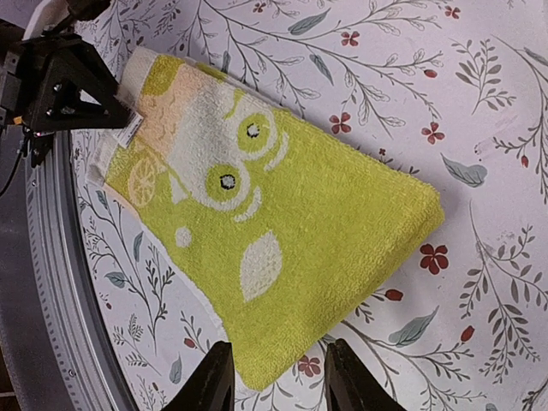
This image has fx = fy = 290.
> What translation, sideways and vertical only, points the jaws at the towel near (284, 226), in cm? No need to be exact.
Right: 0cm and up: 1cm.
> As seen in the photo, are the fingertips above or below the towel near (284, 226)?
Below.
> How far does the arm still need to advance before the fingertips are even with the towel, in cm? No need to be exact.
7cm.
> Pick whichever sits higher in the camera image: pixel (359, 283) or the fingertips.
Pixel (359, 283).
